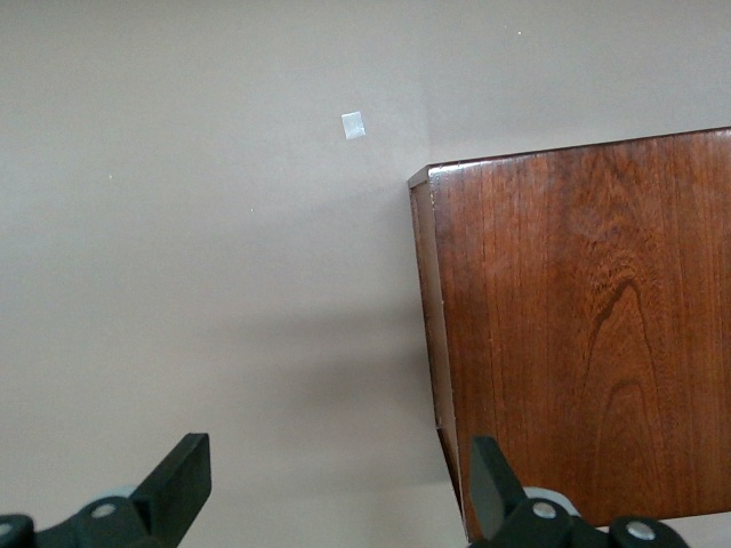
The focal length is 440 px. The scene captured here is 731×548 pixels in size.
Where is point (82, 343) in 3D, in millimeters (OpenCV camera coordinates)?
(-387, 87, 593)

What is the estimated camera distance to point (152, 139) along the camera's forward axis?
551 mm

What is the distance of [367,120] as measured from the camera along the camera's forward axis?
54.8 cm

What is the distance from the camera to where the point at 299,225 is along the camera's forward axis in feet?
1.865

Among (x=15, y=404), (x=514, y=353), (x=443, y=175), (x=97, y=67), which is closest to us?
(x=443, y=175)

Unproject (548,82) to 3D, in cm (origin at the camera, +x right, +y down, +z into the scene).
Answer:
(22.1, -24.2, 54.1)

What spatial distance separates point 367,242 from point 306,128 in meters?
0.161

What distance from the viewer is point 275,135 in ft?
1.806

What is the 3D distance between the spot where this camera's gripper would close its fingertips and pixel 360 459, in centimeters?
49.5

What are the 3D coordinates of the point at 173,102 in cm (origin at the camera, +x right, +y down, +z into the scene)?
(-24.3, -21.9, 54.4)

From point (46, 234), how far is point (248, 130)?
299 millimetres

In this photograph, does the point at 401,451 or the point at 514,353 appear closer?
the point at 514,353

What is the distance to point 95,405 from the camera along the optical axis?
0.608m

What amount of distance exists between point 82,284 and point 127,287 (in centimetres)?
5.9

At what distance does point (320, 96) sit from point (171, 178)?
0.214 meters

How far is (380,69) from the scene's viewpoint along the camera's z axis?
1.766ft

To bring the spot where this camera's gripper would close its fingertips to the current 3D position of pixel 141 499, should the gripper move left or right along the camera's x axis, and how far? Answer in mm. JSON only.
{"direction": "left", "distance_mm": 50}

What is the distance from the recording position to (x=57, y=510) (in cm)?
63.2

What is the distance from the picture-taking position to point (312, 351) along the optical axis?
595 millimetres

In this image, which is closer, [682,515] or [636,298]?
[636,298]

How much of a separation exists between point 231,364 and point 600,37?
2.051ft

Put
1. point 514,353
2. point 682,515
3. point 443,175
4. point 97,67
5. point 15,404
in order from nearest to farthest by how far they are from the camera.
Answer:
point 443,175
point 514,353
point 682,515
point 97,67
point 15,404

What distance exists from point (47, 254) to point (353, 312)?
0.408 m

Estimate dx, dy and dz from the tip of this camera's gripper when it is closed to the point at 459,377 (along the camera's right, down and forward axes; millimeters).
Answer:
(88, 22, 215)

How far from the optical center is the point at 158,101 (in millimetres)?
544

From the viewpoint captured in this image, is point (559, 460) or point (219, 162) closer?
point (559, 460)

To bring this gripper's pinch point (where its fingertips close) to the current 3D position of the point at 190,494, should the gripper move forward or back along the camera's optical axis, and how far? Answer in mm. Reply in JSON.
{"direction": "back", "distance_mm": 28}
